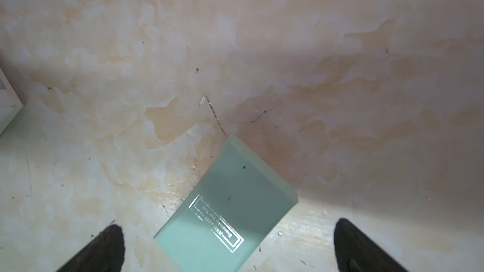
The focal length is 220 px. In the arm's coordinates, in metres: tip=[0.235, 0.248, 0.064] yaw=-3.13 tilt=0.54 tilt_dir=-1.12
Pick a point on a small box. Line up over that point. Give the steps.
Small box: at (242, 198)
Where the gripper would land: (245, 205)
Error right in the picture ≈ -0.002 m
Error up in the picture ≈ 0.004 m
Picture right, in the arm's axes = (cos(yaw), sin(yaw)) = (cos(-3.13), sin(-3.13)) = (-1.000, -0.012)
Picture up, in the arm's axes = (-sin(yaw), cos(yaw)) = (0.012, -1.000)
Move = error right · picture right + error up · picture up = -0.002 · (-1.000, -0.012) + 0.004 · (0.012, -1.000) = (0.002, -0.004) m
New position = tip + move = (0.235, 0.248) + (0.002, -0.004) = (0.237, 0.244) m
Distance to move = √(0.002² + (-0.004)²) = 0.004 m
Already lined up (within 0.02 m)? 0.004 < 0.02, so yes
